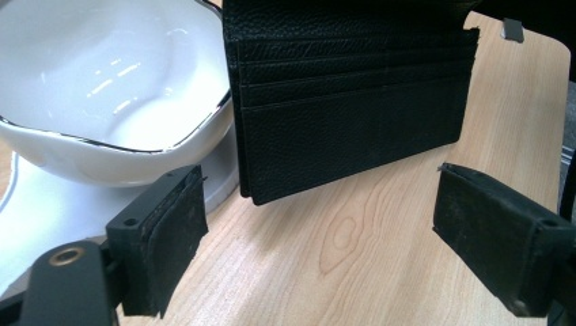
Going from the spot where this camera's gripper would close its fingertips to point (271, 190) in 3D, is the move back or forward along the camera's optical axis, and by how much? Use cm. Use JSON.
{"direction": "forward", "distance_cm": 5.3}

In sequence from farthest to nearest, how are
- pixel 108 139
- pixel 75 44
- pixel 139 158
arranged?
pixel 108 139 → pixel 75 44 → pixel 139 158

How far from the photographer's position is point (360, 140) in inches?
7.40

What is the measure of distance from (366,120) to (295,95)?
5.5 centimetres

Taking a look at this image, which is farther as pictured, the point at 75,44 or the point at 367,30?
the point at 75,44

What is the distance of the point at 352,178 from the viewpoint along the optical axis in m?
0.227

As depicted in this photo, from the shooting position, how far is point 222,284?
17.9 centimetres

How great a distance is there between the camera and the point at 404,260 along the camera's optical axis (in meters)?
0.195

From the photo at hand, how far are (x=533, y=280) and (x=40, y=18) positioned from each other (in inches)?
9.70

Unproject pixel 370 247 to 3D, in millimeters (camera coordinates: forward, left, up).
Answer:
(198, -55, -57)

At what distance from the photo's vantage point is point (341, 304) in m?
0.177

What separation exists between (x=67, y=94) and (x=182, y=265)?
176mm

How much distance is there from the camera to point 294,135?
0.531 ft

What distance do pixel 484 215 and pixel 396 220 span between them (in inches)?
5.58

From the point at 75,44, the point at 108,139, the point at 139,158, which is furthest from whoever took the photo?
the point at 108,139

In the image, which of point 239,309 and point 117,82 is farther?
point 117,82

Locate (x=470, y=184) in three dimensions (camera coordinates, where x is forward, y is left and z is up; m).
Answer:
(0.079, -0.049, -0.006)

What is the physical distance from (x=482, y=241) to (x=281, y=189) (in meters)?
0.109

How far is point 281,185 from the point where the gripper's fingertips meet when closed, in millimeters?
57

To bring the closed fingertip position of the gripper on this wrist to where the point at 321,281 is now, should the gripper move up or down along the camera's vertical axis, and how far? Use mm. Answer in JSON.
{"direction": "down", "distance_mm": 67}

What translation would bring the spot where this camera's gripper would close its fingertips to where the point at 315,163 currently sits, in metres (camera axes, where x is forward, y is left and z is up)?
(0.062, -0.007, 0.007)

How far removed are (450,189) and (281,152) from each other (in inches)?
3.63

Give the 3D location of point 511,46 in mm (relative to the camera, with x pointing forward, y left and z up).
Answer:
(336, -256, 134)

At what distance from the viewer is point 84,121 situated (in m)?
0.204

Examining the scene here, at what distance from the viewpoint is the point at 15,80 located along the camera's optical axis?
6.31 inches

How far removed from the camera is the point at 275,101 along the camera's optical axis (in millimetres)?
151

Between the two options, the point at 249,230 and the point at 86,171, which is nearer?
the point at 86,171
